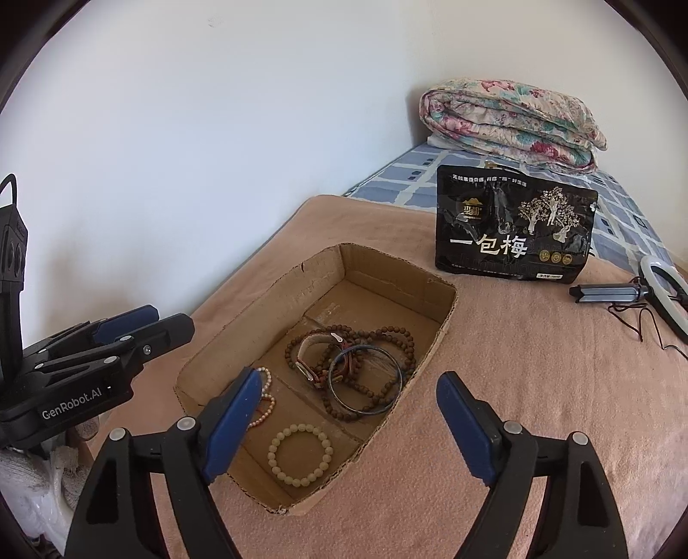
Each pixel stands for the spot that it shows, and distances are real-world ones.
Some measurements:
[INFO] d(the spot at column 517, row 117, the spot at column 480, row 438): 105.9cm
[INFO] true distance the spot at column 500, row 96 to the spot at column 299, row 507: 110.0cm
[INFO] estimated depth of the spot at column 500, row 96: 58.5cm
[INFO] viewer distance to the spot at column 273, row 255: 44.4cm
